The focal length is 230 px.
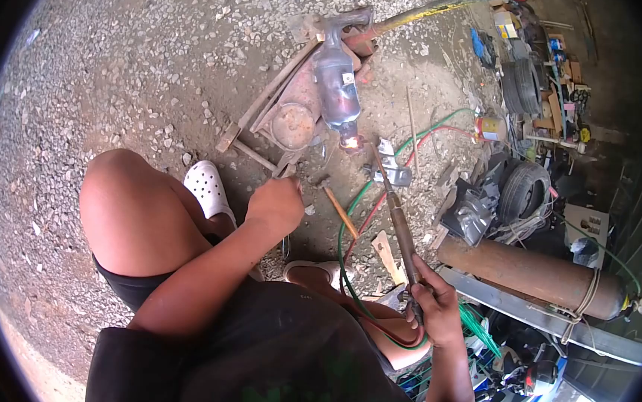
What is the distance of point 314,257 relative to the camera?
2.820 feet

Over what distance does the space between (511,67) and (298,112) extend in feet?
7.908

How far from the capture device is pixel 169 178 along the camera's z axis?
290mm

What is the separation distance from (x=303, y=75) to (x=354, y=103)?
0.162m

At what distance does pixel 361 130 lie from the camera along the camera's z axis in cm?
86.1

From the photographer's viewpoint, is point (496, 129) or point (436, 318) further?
point (496, 129)

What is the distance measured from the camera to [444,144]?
3.780 ft

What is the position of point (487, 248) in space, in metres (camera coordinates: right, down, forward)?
(0.869, 0.252, 0.955)

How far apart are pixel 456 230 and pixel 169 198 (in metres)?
1.243

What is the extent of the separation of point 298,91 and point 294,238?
486 mm

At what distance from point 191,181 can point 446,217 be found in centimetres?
118.1

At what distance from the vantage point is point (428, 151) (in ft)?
3.572

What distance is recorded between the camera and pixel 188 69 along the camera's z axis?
0.527m

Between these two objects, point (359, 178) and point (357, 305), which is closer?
point (357, 305)

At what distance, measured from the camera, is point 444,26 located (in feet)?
3.517

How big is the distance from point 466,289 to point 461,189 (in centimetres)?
60.8

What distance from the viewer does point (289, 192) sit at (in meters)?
0.358

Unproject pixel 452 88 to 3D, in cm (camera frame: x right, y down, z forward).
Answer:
(81.5, -70.4, 114.4)

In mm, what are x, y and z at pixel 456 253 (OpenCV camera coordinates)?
(789, 308, 1151)

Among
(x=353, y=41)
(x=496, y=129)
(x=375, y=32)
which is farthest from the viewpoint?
(x=496, y=129)

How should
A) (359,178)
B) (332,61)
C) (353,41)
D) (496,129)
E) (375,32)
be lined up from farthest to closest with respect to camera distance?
(496,129), (359,178), (353,41), (375,32), (332,61)

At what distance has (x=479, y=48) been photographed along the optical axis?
1291 millimetres

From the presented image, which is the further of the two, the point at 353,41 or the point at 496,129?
the point at 496,129
